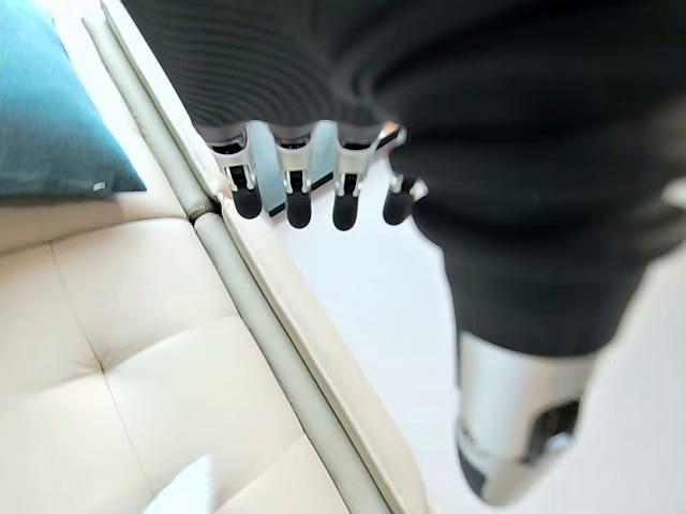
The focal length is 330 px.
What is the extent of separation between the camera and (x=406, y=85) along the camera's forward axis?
7.3 cm

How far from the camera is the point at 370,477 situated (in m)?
0.44

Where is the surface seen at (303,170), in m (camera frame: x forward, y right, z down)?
(0.196, -0.027, -0.062)

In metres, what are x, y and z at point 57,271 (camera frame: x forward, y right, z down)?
(0.401, -0.348, -0.006)

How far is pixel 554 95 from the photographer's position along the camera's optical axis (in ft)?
0.21

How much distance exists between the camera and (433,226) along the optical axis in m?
0.10

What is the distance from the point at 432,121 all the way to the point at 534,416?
0.353ft

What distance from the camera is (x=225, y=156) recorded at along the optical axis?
0.508 ft

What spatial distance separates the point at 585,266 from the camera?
0.271 ft

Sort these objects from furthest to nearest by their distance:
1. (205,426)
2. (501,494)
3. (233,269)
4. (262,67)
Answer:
(233,269) > (205,426) > (501,494) > (262,67)

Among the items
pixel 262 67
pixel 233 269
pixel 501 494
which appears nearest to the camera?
pixel 262 67

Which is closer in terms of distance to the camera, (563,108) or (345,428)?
(563,108)

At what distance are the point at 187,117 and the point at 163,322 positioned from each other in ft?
1.29

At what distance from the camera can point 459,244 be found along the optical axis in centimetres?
9.5

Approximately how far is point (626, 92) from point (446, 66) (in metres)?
0.03

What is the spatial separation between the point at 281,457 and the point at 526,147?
44.8 centimetres

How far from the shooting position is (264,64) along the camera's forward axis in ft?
0.28

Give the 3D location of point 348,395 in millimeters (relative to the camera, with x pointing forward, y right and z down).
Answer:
(486, -1, 172)

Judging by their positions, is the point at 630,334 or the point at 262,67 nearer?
the point at 262,67

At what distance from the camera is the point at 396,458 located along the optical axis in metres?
0.50

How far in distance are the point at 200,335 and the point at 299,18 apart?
17.12 inches

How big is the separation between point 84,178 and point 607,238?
537 mm
